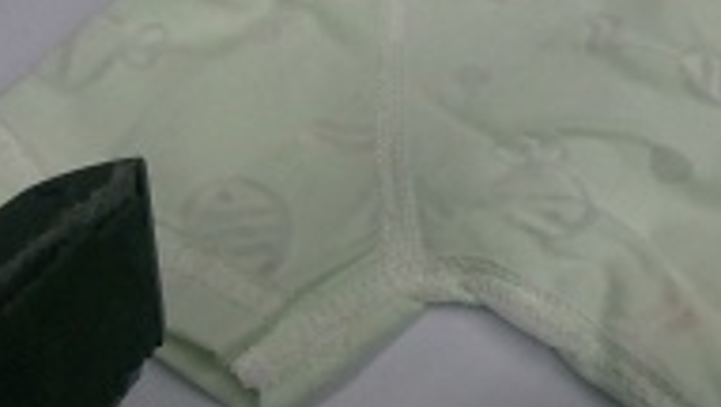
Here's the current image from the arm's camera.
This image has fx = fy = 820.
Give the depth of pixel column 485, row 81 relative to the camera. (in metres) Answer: 0.180
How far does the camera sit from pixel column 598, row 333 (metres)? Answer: 0.150
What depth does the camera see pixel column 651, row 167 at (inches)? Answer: 6.6
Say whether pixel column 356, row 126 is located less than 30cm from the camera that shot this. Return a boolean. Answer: true
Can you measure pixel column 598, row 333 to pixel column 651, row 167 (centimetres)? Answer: 4.0
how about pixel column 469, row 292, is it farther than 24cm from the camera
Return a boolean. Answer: false
